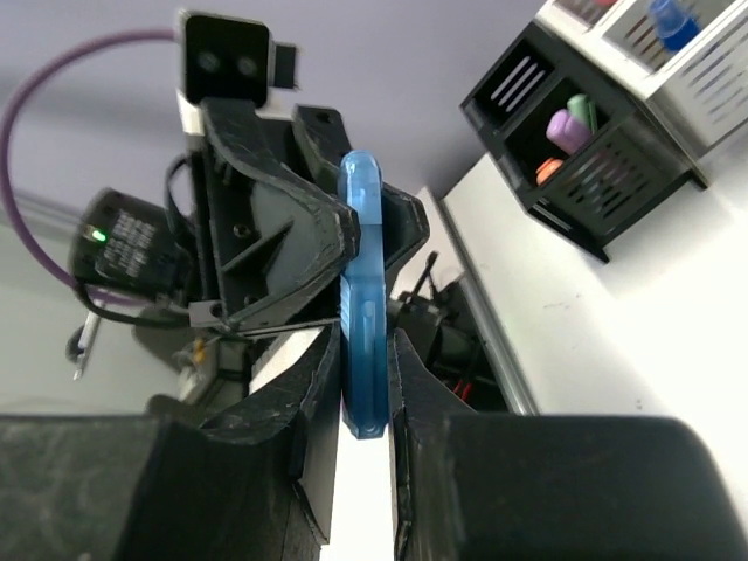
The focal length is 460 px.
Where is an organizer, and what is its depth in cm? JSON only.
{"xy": [605, 186], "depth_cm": 38.3}
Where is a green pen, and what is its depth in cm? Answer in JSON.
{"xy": [580, 105], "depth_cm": 37.9}
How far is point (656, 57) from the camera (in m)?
0.387
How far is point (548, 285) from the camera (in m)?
0.487
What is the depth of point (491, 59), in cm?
59.7
